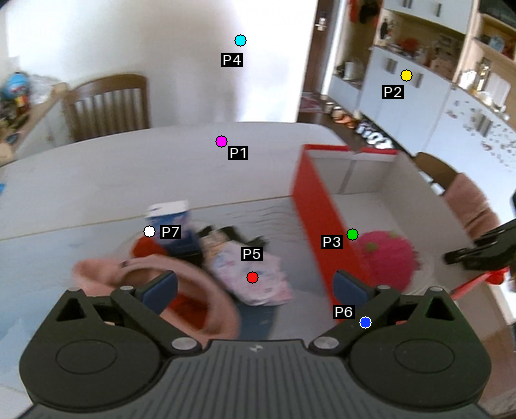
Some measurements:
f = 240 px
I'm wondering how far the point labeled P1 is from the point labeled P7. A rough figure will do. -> About 284 millimeters
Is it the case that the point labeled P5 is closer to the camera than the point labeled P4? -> Yes
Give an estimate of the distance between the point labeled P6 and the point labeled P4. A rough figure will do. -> About 1298 millimeters
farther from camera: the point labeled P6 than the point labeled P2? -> No
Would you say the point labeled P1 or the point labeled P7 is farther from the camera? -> The point labeled P1
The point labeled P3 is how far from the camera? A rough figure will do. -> About 389 millimeters
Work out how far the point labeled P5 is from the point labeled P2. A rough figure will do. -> About 2330 millimeters
